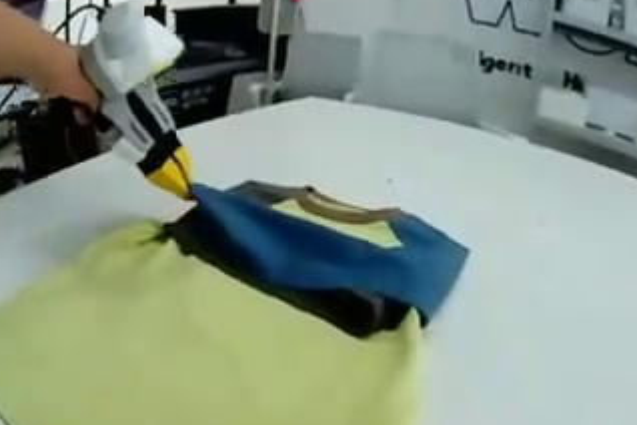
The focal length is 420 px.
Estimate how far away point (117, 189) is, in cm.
53.7
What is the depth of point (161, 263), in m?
0.376
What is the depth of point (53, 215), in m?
0.460
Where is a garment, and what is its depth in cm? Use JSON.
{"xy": [271, 421], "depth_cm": 23.9}
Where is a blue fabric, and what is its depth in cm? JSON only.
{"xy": [289, 251], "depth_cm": 39.3}
